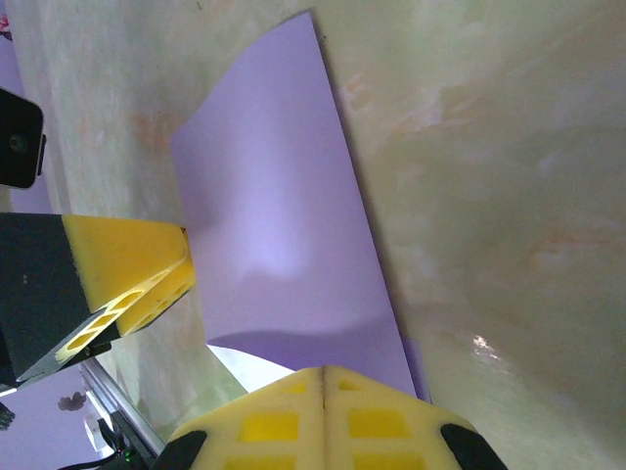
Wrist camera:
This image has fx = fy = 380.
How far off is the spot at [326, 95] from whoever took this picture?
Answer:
0.117 metres
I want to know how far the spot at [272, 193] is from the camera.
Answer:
0.136 metres
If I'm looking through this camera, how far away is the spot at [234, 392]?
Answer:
0.211 metres
